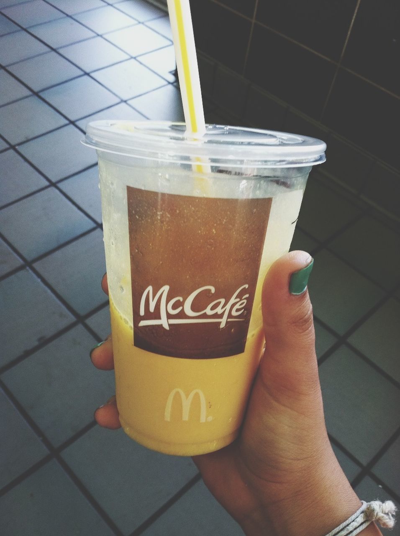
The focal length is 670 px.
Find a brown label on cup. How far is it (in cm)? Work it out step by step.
Position in the image: (194, 271)
Edges: (188, 356), (199, 197)
Apparent size = sqrt((199 - 188)^2 + (356 - 197)^2) = 159 px
Actual size: about 6.5 cm
Distance from the camera = focal length * actual size / apparent size = 670 * 6.5 / 159 = 27.4 cm
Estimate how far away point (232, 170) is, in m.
0.26
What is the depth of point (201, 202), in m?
0.26
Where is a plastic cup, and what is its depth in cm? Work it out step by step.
Position in the image: (191, 268)
Edges: (172, 453), (207, 126)
Apparent size = sqrt((207 - 172)^2 + (453 - 126)^2) = 329 px
Actual size: about 13.5 cm
Distance from the camera = focal length * actual size / apparent size = 670 * 13.5 / 329 = 27.5 cm
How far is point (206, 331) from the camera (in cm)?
28.1
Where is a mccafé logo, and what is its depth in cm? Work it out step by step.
Position in the image: (190, 307)
Edges: (139, 308), (244, 306)
Apparent size = sqrt((244 - 139)^2 + (308 - 306)^2) = 105 px
Actual size: about 4.3 cm
Distance from the camera = focal length * actual size / apparent size = 670 * 4.3 / 105 = 27.4 cm
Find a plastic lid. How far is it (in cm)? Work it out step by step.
Position in the image: (204, 146)
Edges: (86, 135), (324, 155)
Apparent size = sqrt((324 - 86)^2 + (155 - 135)^2) = 239 px
Actual size: about 9.3 cm
Distance from the camera = focal length * actual size / apparent size = 670 * 9.3 / 239 = 26.1 cm
